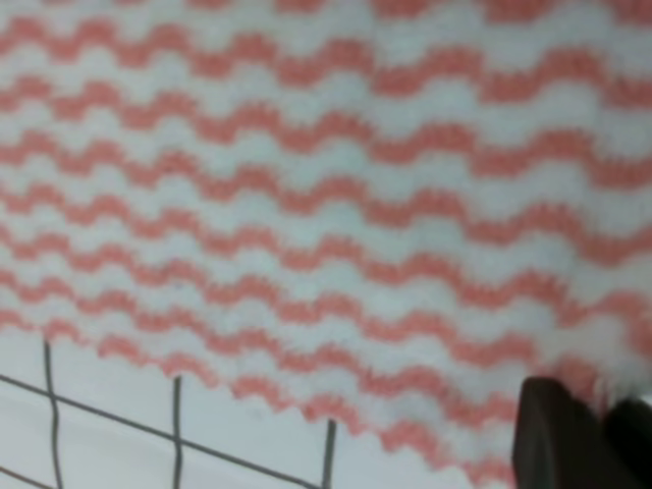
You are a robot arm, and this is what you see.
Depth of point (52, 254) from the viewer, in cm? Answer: 18.2 cm
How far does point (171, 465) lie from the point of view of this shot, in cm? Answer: 19.4 cm
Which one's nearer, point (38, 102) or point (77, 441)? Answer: Point (38, 102)
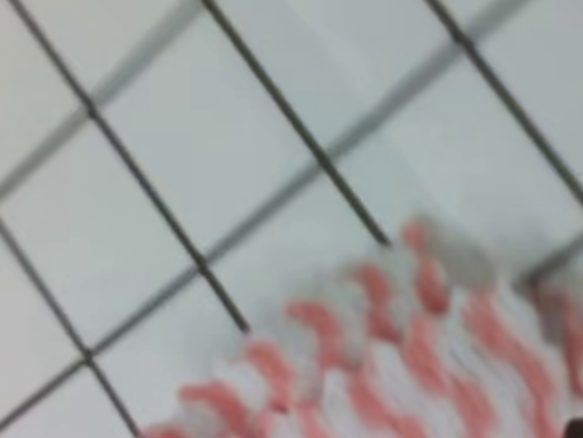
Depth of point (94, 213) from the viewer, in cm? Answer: 18.5 cm
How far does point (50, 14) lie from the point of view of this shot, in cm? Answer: 18.8 cm
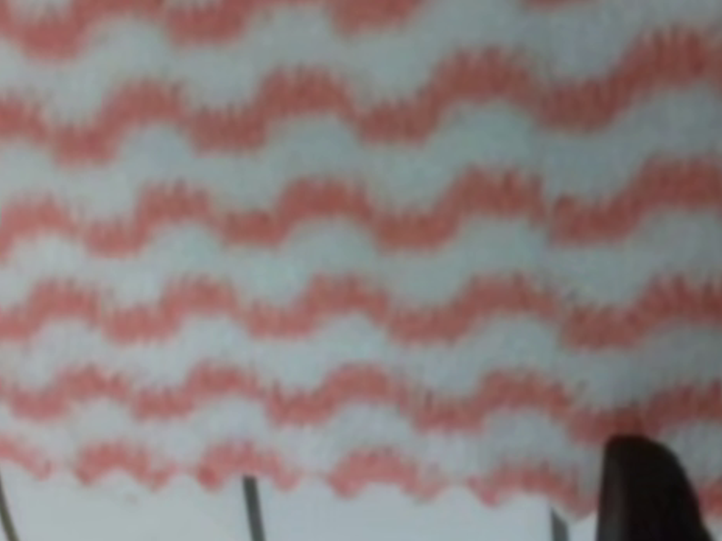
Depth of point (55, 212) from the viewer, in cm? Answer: 13.8 cm
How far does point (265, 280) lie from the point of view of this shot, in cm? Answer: 13.4 cm
